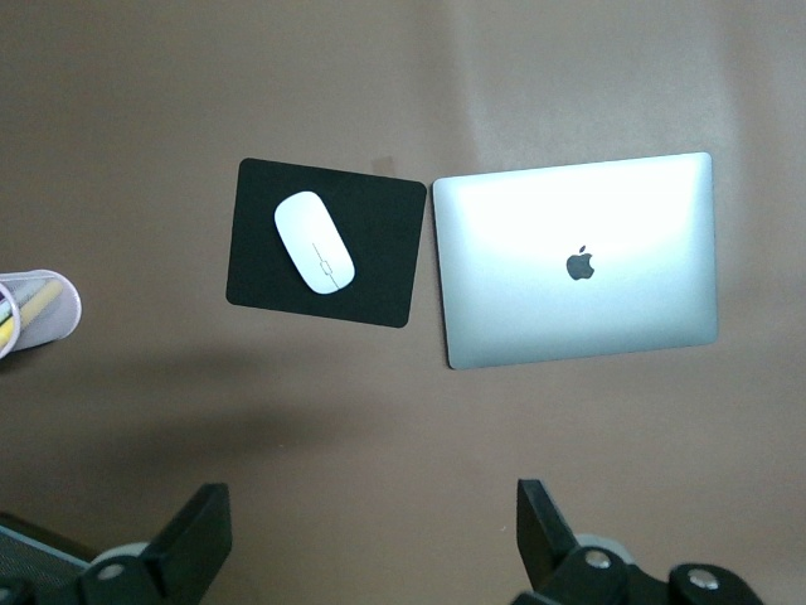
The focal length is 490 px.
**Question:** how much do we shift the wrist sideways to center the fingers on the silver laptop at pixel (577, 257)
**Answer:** About 19.7 centimetres to the right, I think.

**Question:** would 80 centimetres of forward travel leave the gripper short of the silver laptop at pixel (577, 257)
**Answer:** no

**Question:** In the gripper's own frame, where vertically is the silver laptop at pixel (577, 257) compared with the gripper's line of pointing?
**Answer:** A correction of 8.4 centimetres up.

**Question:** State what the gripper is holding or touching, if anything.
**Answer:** Nothing

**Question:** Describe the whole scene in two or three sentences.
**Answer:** A closed silver laptop with a dark apple logo lies on a plain brownish surface, next to a white computer mouse on a black mouse pad. A white mesh holder with pens or markers lies at the left edge, partly out of view. Dark gripper parts show along the bottom of the photo.

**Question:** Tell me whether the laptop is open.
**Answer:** No, the laptop is closed.

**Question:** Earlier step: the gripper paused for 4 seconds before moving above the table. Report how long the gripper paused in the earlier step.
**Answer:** The gripper paused for 4 seconds.

